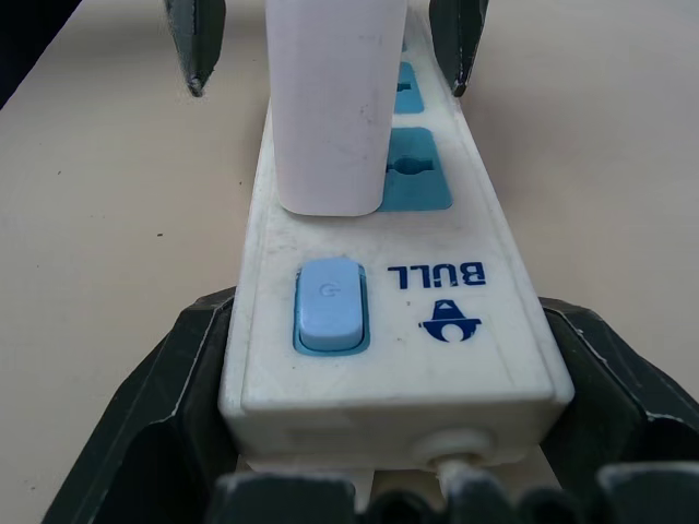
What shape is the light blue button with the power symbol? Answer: It is a rectangle with rounded corners.
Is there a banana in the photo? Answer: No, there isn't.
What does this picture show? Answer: A robot gripper's dark jaws are around a white and blue power strip with a white plug-in device on it, on a pale surface.
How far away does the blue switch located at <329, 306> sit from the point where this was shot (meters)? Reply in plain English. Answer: It's 0.072 m away.
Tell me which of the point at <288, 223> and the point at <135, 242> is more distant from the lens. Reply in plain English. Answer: Looks like the point at <135, 242>.
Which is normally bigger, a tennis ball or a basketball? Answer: A basketball is normally bigger than a tennis ball.
